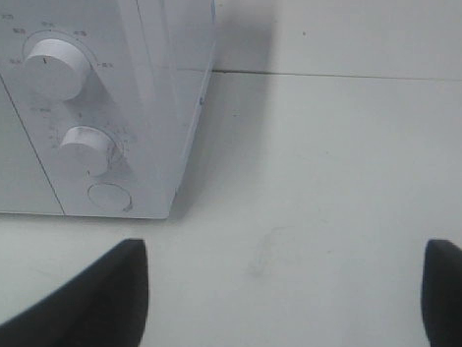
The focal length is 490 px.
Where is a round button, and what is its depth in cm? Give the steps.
Location: (58, 70)
Edges: (43, 95), (69, 43)
Apparent span = sqrt((69 - 43)^2 + (95 - 43)^2) = 58 px
Physical span ≈ 3.9 cm
Depth = focal length * physical span / apparent span = 490 * 3.9 / 58 = 32.9 cm
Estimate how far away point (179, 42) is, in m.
0.439
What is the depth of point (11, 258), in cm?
42.5
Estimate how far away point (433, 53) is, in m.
0.661
